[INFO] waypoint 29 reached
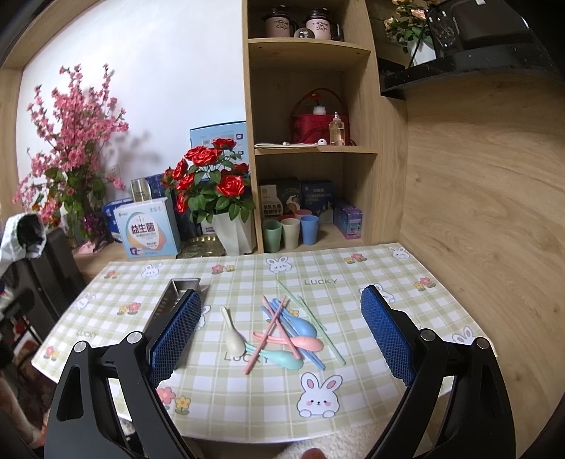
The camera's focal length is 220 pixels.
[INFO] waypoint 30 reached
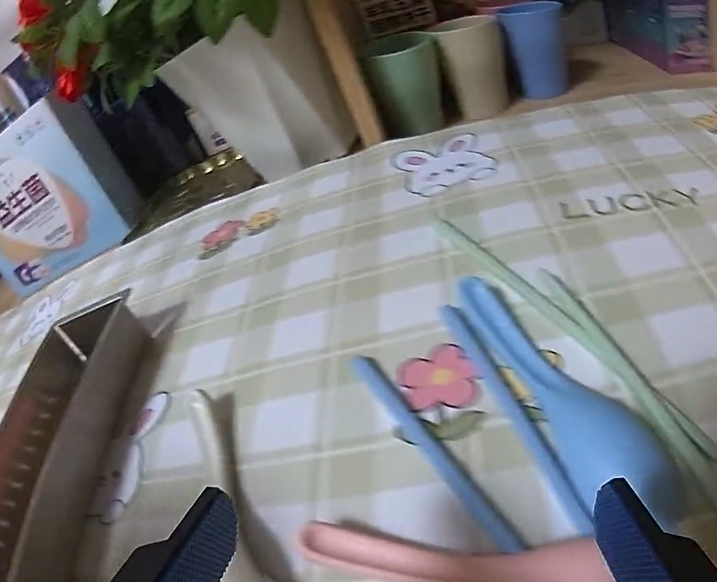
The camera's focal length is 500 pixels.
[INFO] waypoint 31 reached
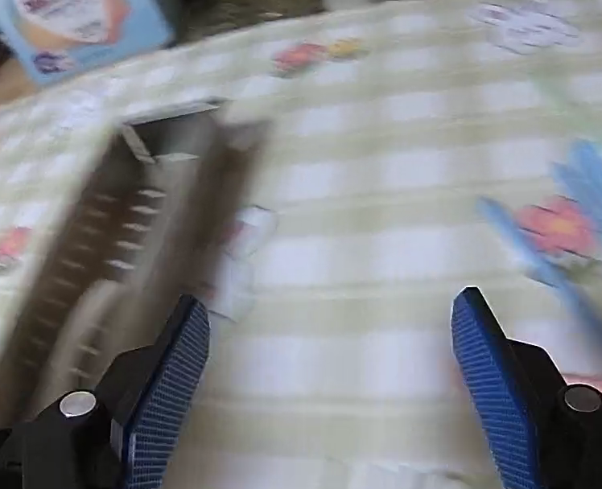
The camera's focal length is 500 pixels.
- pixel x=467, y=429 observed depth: 0.187 m
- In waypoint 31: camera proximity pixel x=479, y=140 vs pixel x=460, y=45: pixel x=479, y=140
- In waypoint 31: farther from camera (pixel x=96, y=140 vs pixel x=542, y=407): pixel x=96, y=140
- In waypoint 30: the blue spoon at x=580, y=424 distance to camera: 0.158 m
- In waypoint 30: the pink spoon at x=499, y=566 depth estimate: 0.137 m
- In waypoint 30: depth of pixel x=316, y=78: 0.455 m
